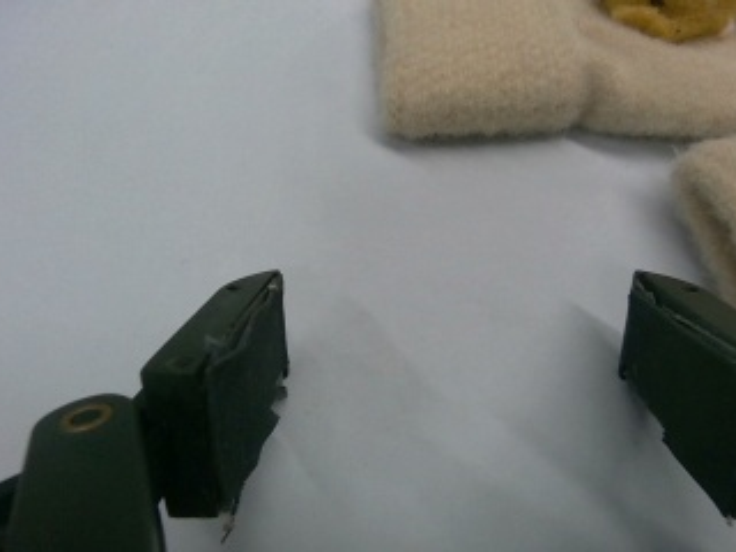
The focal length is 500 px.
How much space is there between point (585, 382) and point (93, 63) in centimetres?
17.2

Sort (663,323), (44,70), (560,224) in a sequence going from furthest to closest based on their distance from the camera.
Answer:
(44,70)
(560,224)
(663,323)

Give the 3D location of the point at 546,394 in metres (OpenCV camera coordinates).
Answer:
(0.037, 0.024, 0.100)

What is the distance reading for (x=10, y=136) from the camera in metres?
0.15

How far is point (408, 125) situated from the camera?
0.13m

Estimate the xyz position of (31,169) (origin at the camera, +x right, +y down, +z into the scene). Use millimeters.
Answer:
(-91, -29, 144)

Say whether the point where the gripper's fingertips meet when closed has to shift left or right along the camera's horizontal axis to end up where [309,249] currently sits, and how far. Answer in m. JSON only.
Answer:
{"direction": "left", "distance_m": 0.033}

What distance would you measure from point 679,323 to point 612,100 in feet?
0.25

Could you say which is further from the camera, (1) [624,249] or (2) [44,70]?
(2) [44,70]

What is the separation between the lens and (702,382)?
0.216 feet

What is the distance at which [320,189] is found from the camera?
0.431ft

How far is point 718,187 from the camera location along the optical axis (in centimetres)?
10.0

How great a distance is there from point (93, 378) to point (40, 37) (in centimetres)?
12.8

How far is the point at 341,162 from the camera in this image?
0.14 metres

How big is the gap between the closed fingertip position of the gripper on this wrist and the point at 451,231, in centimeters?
2.0

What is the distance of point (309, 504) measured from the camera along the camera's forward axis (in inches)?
3.73

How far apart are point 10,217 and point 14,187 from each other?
0.01 metres

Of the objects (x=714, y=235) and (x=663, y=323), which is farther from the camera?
(x=714, y=235)

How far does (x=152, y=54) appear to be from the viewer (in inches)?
6.49

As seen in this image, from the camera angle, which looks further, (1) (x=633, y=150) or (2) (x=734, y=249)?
(1) (x=633, y=150)

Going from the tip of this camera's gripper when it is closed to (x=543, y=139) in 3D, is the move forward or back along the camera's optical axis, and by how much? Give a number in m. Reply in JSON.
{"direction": "forward", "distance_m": 0.023}

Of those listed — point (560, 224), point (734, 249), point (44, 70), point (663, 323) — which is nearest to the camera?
point (663, 323)

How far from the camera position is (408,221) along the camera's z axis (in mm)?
124

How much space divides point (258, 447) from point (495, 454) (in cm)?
4.6

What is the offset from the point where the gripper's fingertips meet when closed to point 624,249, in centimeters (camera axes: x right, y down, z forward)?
(4.2, -1.3, 0.4)

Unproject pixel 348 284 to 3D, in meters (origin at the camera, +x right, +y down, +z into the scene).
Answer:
(-0.004, 0.002, 0.117)
